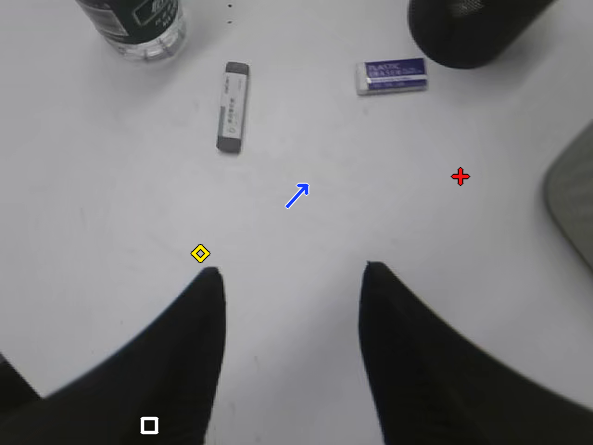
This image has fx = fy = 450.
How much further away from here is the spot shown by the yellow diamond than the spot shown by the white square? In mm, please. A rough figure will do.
241
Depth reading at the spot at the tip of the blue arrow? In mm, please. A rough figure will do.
309
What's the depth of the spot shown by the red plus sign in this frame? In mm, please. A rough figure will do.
315
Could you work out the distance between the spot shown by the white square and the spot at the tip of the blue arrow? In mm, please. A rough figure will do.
253
